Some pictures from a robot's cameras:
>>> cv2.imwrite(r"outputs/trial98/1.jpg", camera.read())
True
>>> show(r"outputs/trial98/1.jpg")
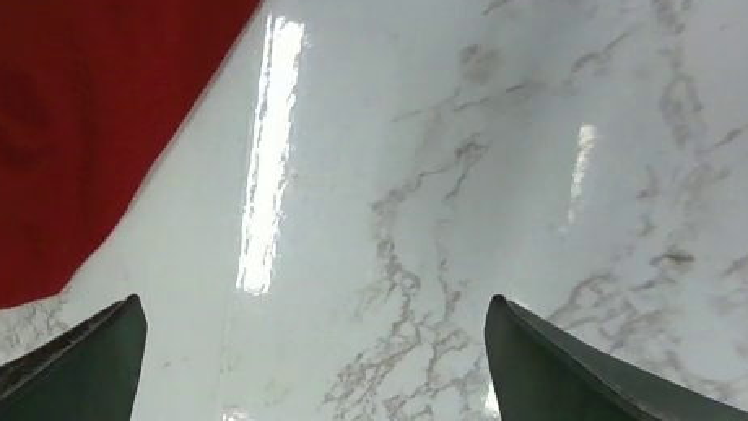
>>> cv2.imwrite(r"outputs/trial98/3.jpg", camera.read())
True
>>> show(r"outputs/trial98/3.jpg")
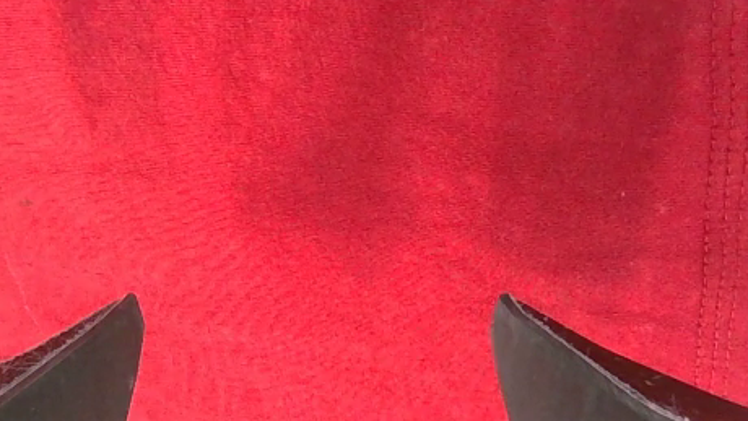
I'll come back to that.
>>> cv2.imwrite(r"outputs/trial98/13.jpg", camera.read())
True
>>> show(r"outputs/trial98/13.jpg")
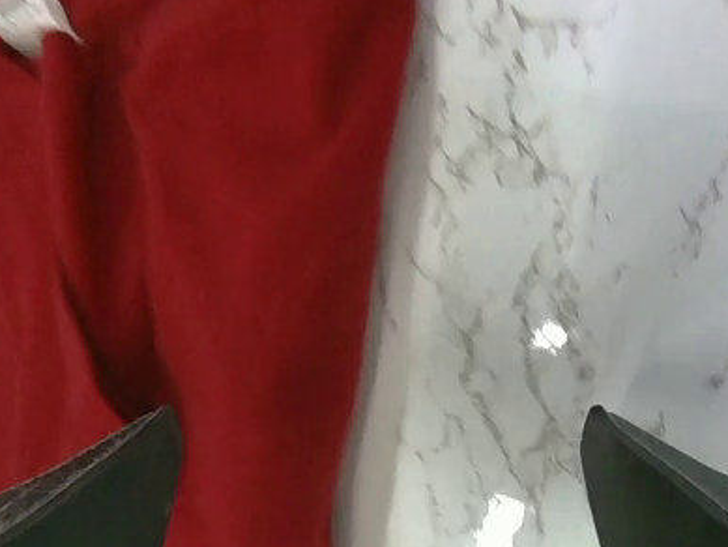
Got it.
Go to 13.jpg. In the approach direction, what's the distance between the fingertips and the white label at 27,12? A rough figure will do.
I'd say 6 inches.

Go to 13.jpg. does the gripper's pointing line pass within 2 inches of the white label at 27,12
No.

